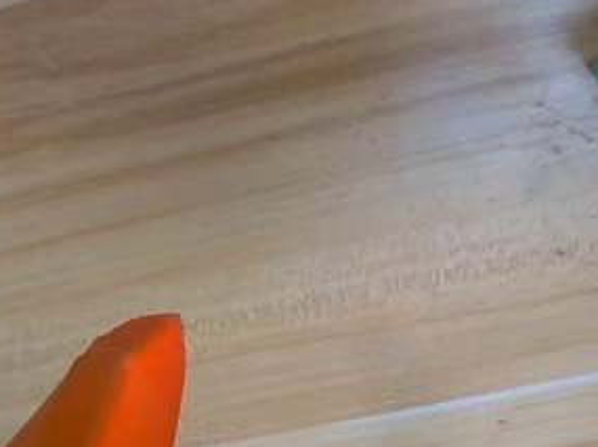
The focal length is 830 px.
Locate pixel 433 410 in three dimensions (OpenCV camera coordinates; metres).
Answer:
(0.042, 0.058, 0.251)

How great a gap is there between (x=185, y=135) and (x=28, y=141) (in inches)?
1.57

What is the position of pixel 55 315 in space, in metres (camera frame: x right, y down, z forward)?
(-0.069, 0.027, 0.242)

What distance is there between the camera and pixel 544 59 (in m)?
0.20

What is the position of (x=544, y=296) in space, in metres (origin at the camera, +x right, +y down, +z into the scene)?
(0.071, 0.021, 0.232)

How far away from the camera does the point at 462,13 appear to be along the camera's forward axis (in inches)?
7.82

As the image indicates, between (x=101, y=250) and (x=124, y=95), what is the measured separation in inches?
1.78

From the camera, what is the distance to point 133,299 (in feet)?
0.78

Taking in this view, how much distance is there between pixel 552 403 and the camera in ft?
0.81

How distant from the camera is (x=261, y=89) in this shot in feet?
0.69

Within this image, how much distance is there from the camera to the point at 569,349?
0.784ft

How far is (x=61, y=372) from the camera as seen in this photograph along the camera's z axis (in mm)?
251

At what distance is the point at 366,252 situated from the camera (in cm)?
22.9

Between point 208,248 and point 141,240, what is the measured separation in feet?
0.06

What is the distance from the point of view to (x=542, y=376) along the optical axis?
0.24 meters

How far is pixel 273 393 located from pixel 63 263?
2.83 inches

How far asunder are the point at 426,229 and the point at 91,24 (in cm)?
9.9

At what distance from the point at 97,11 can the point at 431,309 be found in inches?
4.62
